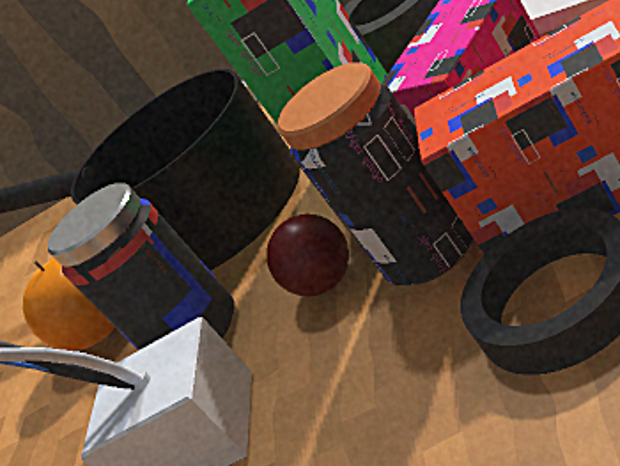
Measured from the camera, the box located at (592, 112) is 0.56 meters away.
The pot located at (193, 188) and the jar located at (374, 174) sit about 0.24 meters from each other.
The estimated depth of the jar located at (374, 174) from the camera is 0.61 meters.
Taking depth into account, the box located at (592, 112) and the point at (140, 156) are 0.50 meters apart.
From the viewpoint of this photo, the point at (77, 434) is 0.78 meters away.
